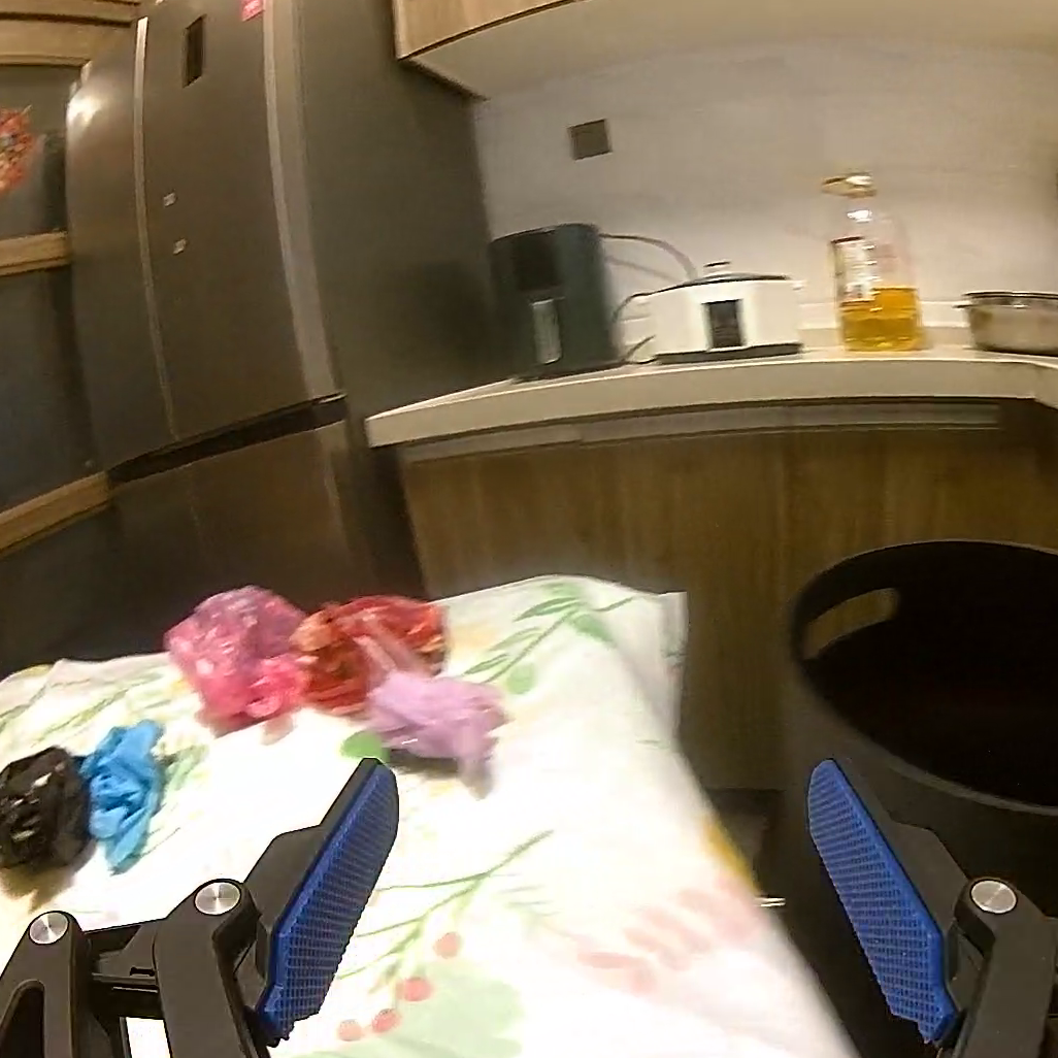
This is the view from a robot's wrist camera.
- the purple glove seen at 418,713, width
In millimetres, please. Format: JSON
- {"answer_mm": 45}
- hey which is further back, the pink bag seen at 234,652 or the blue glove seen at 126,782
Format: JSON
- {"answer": "pink bag"}
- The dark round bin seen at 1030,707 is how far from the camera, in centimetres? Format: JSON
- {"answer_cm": 32.7}
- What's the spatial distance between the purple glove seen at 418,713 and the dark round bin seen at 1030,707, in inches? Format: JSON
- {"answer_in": 14.2}
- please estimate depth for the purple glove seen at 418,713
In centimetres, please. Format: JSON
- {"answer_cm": 32.0}
